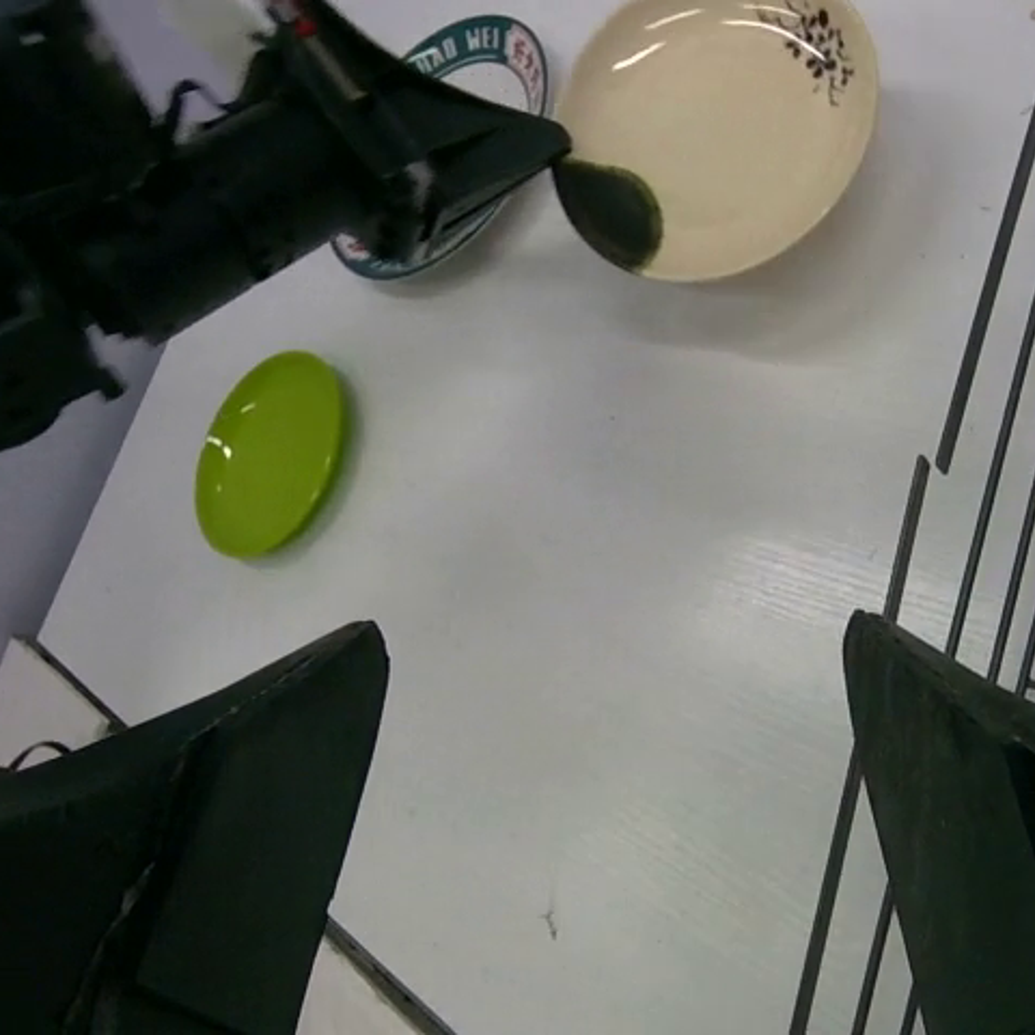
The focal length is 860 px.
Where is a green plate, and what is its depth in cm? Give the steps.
Location: (270, 453)
Opposite edges: (216, 550), (326, 362)
Span in pixels = √((326 − 216)² + (550 − 362)²) = 218 px
Actual span ≈ 15.1 cm
Distance = focal length × actual span / span in pixels = 860 × 15.1 / 218 = 59.6 cm
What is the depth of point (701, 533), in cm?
41.2
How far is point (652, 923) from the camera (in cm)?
37.3
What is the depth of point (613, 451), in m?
0.45
